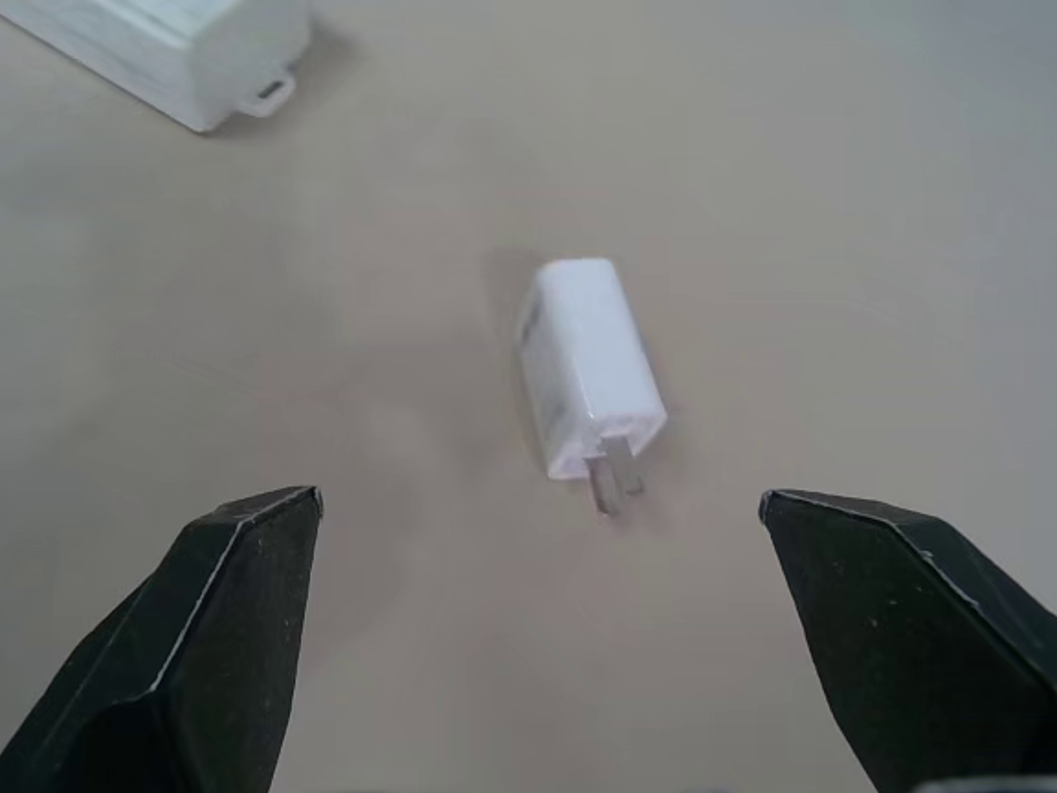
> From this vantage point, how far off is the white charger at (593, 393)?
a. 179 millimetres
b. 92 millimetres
a
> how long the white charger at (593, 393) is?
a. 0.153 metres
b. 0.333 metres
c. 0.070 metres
c
